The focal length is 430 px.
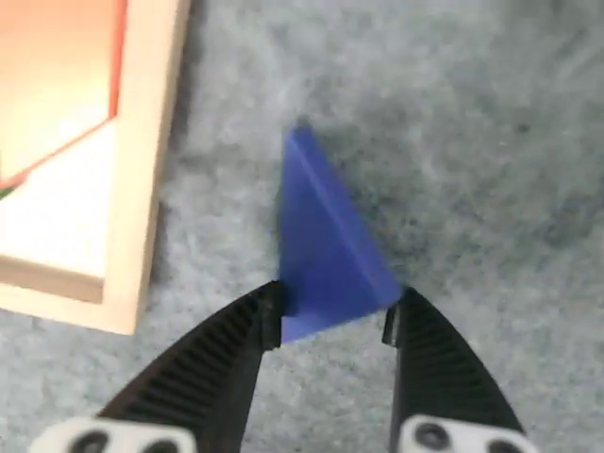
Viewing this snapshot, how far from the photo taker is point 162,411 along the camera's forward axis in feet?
0.260

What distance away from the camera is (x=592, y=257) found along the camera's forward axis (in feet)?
0.382

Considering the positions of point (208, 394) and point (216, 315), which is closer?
point (208, 394)

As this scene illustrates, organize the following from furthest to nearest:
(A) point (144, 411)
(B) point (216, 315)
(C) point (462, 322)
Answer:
(C) point (462, 322)
(B) point (216, 315)
(A) point (144, 411)

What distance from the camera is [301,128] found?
0.103 metres

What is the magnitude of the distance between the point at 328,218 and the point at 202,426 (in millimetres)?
49

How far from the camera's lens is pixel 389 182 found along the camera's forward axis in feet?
0.360

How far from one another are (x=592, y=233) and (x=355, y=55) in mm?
78

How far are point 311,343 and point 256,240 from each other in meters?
0.040

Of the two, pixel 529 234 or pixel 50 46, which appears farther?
pixel 529 234

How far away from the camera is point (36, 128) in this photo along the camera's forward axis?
0.099m

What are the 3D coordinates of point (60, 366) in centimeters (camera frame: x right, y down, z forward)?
(-7.9, 4.9, 14.4)

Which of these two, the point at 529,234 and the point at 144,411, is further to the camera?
the point at 529,234

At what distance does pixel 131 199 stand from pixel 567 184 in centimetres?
10.8

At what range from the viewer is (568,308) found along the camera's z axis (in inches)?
4.88

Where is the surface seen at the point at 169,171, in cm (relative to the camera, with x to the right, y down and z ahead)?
(-3.3, -1.3, 11.0)

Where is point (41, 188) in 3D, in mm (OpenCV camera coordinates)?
(-66, -8, 111)

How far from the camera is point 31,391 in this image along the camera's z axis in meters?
0.150

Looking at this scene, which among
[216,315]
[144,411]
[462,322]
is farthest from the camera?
[462,322]

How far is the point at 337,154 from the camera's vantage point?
0.107 meters

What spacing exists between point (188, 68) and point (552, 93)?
8.4 centimetres

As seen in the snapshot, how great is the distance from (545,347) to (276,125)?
105mm

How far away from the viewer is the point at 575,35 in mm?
93
